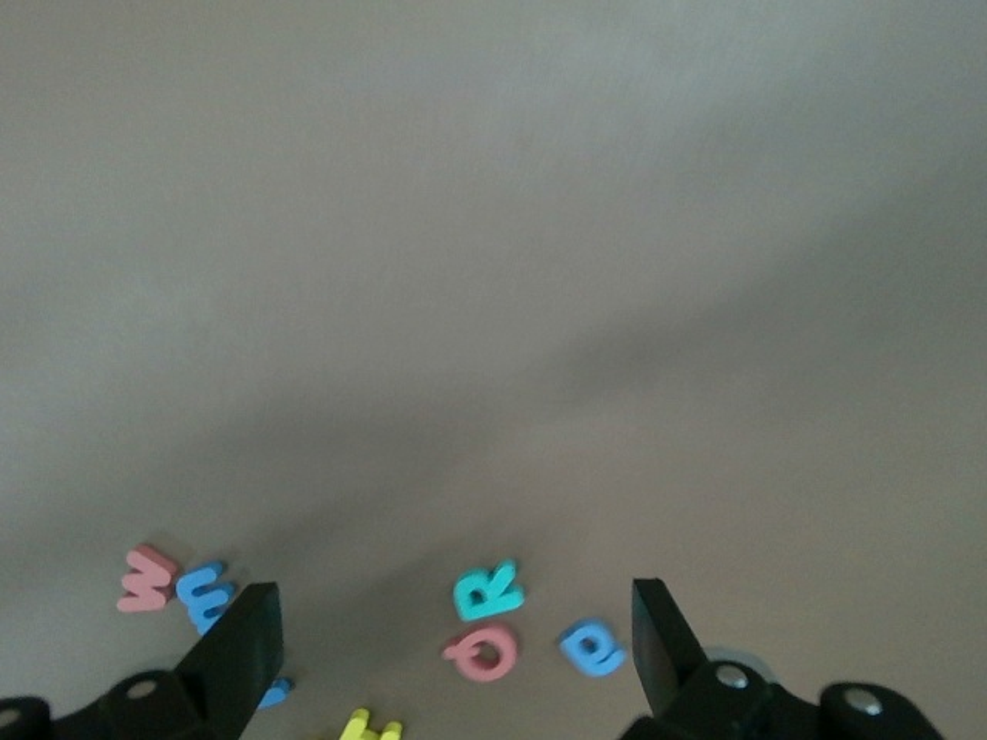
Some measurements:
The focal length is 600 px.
Range to the round blue lowercase letter?
A. 48.3 centimeters B. 32.8 centimeters
B
What would you say the width of the round blue lowercase letter is?
A. 1.5 centimeters B. 4.9 centimeters C. 2.7 centimeters D. 0.8 centimeters
C
